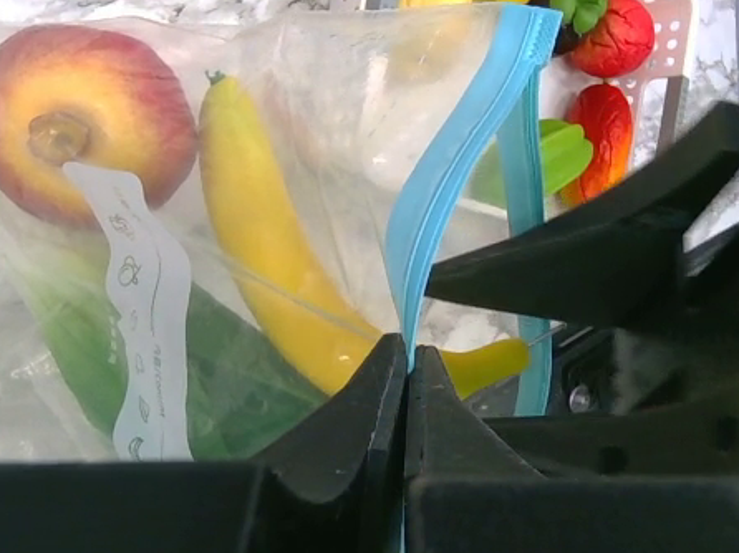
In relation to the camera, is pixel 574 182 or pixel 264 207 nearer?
pixel 264 207

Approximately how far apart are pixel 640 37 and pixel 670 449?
434mm

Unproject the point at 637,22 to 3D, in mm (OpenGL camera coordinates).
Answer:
(205, 196, -479)

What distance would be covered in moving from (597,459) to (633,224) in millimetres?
74

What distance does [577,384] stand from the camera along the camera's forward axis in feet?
1.914

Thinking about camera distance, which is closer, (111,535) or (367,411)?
(111,535)

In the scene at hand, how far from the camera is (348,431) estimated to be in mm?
91

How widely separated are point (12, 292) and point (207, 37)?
0.160m

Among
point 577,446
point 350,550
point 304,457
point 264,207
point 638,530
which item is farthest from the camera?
point 264,207

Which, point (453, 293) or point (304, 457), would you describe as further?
point (453, 293)

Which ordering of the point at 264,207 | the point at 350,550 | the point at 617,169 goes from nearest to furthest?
1. the point at 350,550
2. the point at 264,207
3. the point at 617,169

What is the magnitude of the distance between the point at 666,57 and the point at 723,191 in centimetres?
39.1

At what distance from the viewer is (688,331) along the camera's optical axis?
0.601 feet

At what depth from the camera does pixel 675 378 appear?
183 mm

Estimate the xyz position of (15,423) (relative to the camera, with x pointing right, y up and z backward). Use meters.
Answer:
(-0.168, -0.070, -0.324)

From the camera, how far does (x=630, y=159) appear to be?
0.524 meters

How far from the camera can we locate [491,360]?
252mm

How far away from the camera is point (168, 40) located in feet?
1.099

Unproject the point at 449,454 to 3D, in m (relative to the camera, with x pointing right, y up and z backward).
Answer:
(0.010, -0.023, -0.082)

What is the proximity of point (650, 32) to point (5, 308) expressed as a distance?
47.0 cm

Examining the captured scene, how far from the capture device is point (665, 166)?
182 millimetres

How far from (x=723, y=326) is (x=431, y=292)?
10.3cm

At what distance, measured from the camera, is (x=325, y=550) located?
4.9 centimetres
